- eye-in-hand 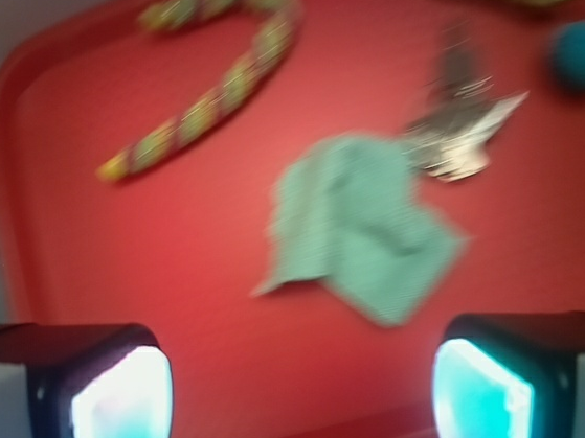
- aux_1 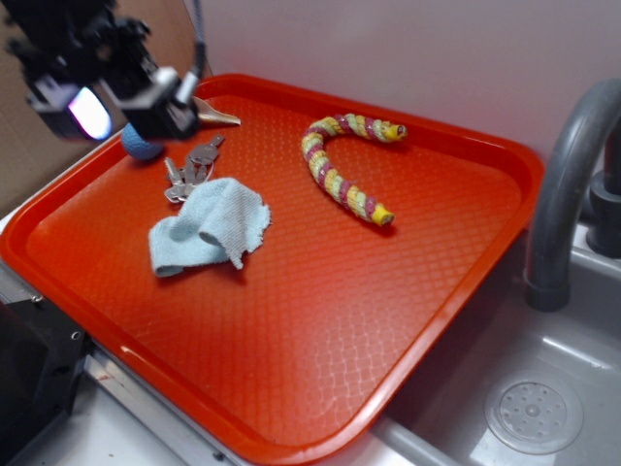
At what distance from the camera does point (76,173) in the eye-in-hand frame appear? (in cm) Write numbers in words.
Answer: twenty-one centimetres
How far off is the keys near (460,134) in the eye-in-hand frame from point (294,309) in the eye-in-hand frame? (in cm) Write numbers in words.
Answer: fourteen centimetres
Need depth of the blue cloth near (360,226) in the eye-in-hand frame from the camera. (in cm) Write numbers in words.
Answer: nineteen centimetres
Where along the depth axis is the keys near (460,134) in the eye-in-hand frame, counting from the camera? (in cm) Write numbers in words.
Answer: twenty centimetres
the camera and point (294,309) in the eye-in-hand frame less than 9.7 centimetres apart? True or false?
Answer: false
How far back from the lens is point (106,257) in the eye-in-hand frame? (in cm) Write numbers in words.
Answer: twenty centimetres
